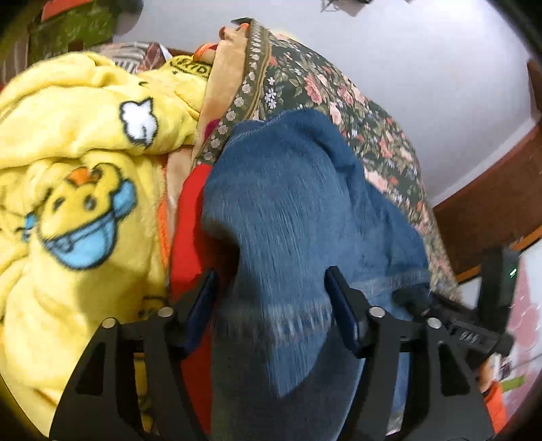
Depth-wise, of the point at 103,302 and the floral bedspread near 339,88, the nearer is the point at 103,302.
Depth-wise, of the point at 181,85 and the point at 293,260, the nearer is the point at 293,260.
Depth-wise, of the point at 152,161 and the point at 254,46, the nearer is the point at 152,161.
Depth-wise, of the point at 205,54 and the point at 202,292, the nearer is the point at 202,292.
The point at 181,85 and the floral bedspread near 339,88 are 33.5 centimeters apart.
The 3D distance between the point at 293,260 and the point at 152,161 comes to 15.2 centimeters.
